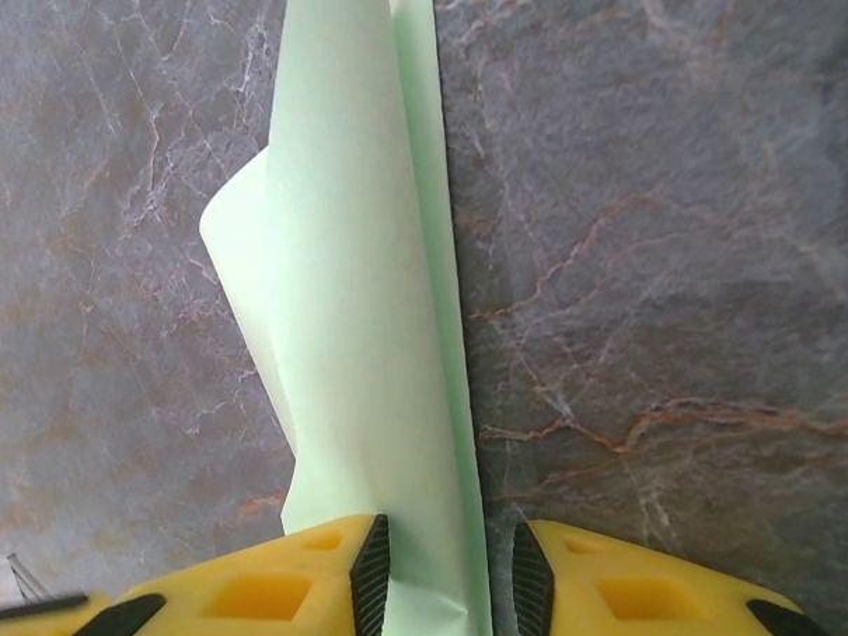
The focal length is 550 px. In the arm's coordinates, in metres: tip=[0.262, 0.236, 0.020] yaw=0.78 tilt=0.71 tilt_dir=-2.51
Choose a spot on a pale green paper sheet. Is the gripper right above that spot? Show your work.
Pale green paper sheet: pixel (328, 234)
Going straight down, the gripper lands at: (469, 526)
Error right in the picture ≈ -0.033 m
Error up in the picture ≈ 0.048 m
Picture right, in the arm's axes = (cos(yaw), sin(yaw)) = (cos(0.78), sin(0.78)) = (0.711, 0.703)
Picture up, in the arm's axes = (-sin(yaw), cos(yaw)) = (-0.703, 0.711)
Move = error right * picture right + error up * picture up = -0.033 * (0.711, 0.703) + 0.048 * (-0.703, 0.711) = (-0.057, 0.011) m
Target = tip + move = (0.262, 0.236) + (-0.057, 0.011) = (0.205, 0.247) m
Distance to move = sqrt((-0.057)^2 + 0.011^2) = 0.058 m
Lined up (within 0.02 m)? 0.058 >= 0.02, so no
